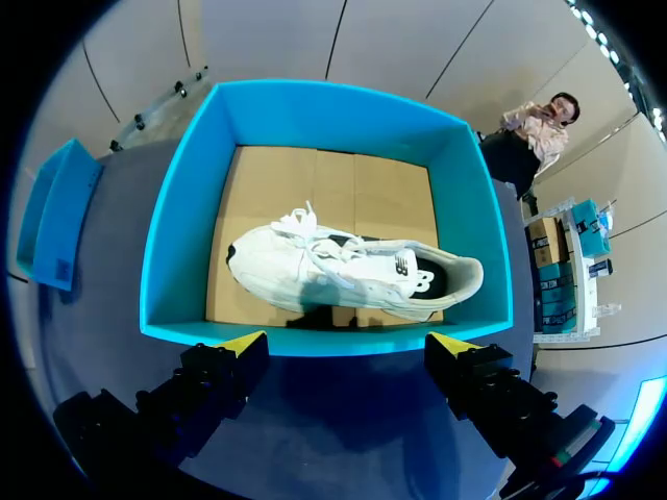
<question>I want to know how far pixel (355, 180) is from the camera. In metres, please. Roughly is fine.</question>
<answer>about 0.34m</answer>
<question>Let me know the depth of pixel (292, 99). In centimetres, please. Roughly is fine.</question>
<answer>about 23cm</answer>
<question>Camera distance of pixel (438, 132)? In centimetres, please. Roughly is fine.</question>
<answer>about 29cm</answer>
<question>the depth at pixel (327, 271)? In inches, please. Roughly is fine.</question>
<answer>about 8in</answer>
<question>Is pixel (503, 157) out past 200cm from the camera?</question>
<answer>no</answer>
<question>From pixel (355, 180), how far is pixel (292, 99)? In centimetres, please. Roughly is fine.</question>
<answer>about 17cm</answer>
